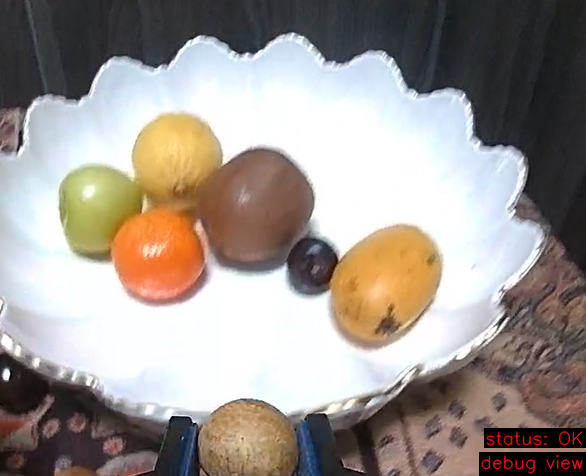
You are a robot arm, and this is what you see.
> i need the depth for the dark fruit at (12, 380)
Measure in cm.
approx. 21.4 cm
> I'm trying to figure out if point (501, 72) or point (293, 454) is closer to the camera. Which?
point (293, 454)
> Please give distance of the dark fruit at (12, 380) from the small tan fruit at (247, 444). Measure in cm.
approx. 16.2 cm
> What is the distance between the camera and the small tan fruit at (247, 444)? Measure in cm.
approx. 10.6 cm
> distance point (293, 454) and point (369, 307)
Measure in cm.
approx. 12.6 cm
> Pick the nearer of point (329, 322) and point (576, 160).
point (329, 322)
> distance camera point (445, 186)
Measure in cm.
approx. 30.2 cm
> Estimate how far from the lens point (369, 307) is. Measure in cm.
approx. 23.2 cm
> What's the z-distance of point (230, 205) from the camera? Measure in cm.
approx. 26.4 cm
